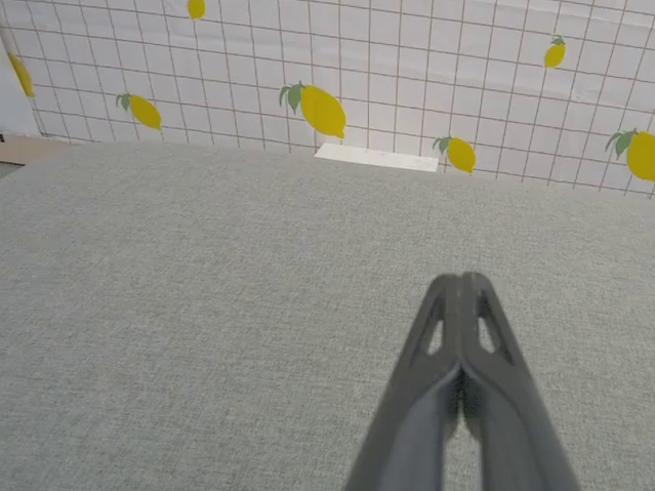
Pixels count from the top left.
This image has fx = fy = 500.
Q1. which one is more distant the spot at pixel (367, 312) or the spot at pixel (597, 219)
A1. The spot at pixel (597, 219).

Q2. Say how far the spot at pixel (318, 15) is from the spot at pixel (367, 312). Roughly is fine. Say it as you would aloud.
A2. Seventy centimetres.

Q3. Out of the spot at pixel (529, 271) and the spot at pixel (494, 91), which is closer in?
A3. The spot at pixel (529, 271).

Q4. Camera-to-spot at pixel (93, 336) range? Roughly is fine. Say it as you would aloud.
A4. Twenty-six centimetres.

